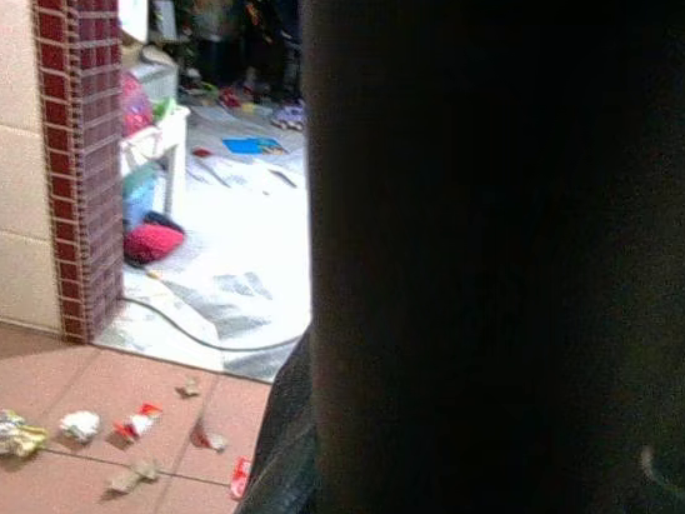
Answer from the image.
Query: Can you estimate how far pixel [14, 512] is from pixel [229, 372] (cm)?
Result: Roughly 44.9 cm.
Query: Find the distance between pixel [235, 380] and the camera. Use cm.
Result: Roughly 117.7 cm.
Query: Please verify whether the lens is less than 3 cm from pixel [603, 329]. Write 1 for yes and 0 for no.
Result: 0
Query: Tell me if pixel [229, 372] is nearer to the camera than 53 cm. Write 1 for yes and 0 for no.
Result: 0
